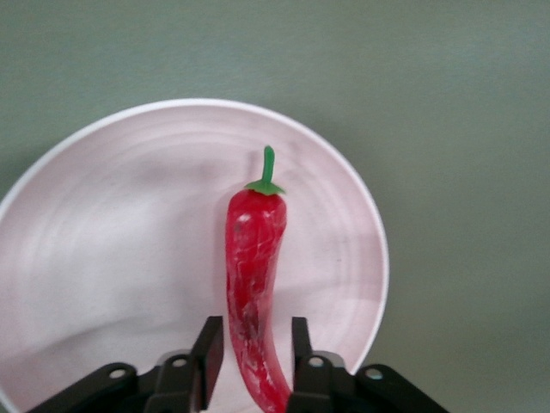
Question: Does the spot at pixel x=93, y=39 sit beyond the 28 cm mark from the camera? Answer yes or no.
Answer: No

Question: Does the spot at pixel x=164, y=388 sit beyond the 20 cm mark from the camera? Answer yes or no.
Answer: No

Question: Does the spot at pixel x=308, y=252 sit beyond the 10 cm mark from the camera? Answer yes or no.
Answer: Yes

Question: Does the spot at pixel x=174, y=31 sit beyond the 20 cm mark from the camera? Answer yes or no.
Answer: No

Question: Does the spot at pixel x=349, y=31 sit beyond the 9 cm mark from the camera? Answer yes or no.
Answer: Yes

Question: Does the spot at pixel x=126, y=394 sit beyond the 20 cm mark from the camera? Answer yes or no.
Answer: No

